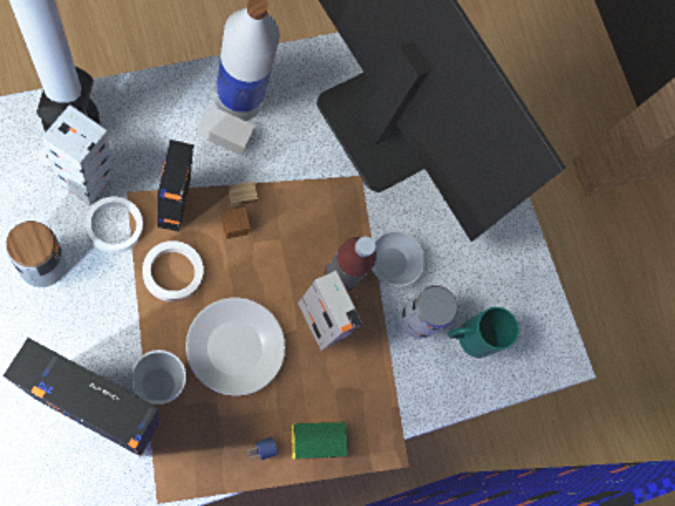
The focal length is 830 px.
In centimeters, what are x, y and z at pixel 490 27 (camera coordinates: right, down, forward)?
(50.1, -74.0, 276.1)

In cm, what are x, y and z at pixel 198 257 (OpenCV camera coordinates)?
(-23.8, 0.9, 140.6)

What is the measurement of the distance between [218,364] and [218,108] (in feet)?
1.541

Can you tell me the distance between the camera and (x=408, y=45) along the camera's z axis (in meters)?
1.309

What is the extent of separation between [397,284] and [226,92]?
0.448m

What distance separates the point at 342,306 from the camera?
1281mm

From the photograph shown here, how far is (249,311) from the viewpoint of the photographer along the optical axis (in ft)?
4.619

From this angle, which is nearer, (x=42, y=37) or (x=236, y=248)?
(x=42, y=37)

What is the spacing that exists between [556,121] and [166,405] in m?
1.817

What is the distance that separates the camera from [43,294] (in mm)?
1361

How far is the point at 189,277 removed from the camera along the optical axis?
1418mm

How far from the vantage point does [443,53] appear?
1.257 meters

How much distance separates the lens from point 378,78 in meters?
1.472

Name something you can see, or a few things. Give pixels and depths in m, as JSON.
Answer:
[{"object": "box", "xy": [83, 397], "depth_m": 1.052}, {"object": "cup", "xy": [158, 377], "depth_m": 1.356}, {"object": "bottle", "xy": [246, 60], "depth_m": 1.308}, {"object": "block", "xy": [224, 130], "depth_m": 1.465}]

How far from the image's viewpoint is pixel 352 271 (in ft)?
4.408

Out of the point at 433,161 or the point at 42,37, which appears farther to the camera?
the point at 433,161
